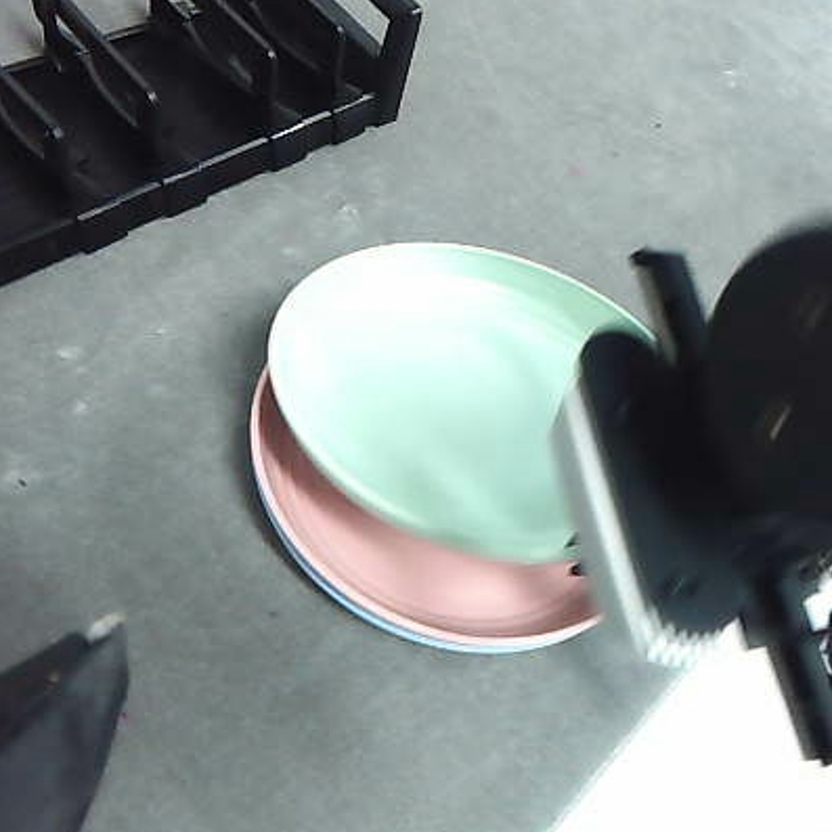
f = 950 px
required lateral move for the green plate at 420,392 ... left
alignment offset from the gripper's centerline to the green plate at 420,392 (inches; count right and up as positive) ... (-1.2, -3.2)
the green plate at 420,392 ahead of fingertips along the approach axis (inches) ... 12.8
